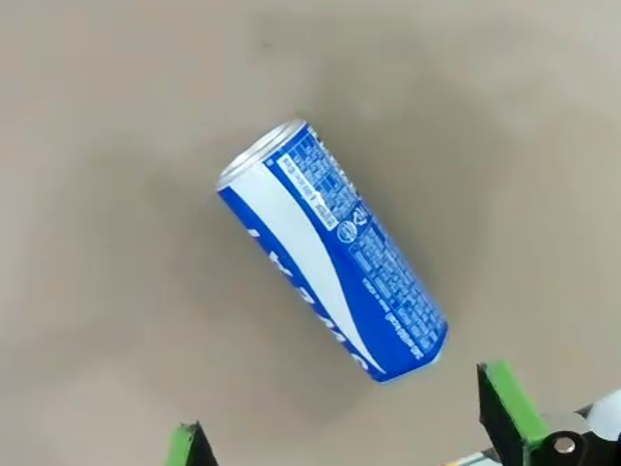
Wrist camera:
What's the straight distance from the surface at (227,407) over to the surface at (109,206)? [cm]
Looks like 14.0 cm.
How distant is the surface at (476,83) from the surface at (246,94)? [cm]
Roughly 12.2 cm in a straight line.
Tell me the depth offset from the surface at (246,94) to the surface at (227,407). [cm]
5.1 cm behind.
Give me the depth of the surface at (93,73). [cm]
About 23.3 cm from the camera.
